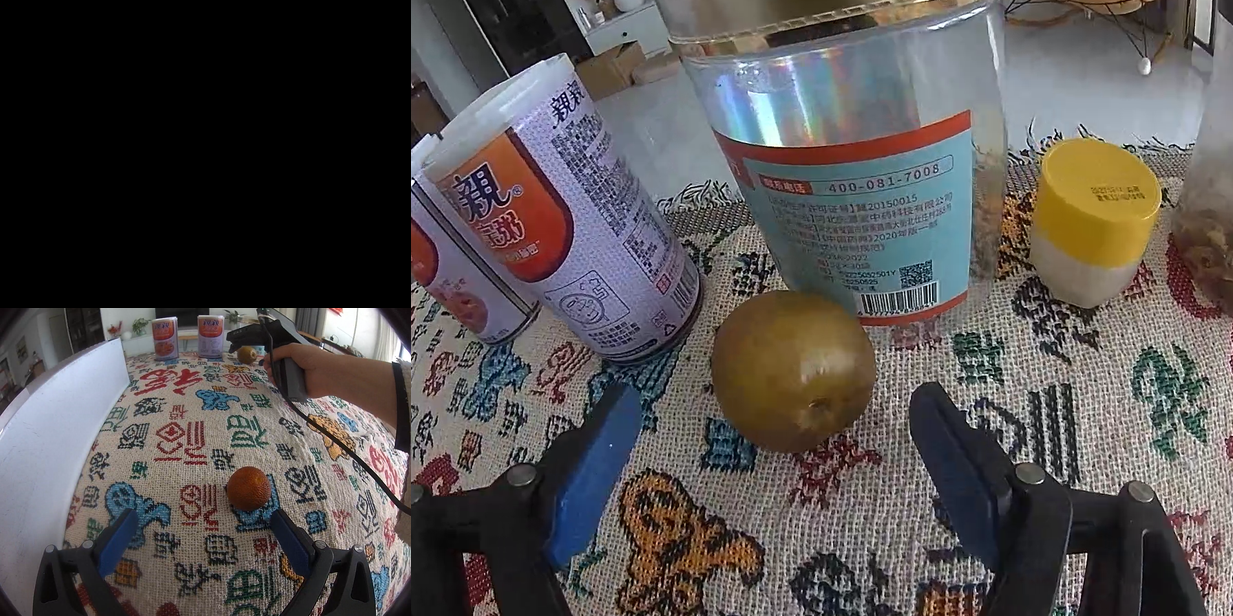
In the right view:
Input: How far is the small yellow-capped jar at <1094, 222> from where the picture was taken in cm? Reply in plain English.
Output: About 9.9 centimeters from the camera.
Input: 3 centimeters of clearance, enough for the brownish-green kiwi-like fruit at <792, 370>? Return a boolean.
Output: false
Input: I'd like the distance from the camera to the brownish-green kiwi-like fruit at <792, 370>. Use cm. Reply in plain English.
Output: 10.4 centimeters, roughly.
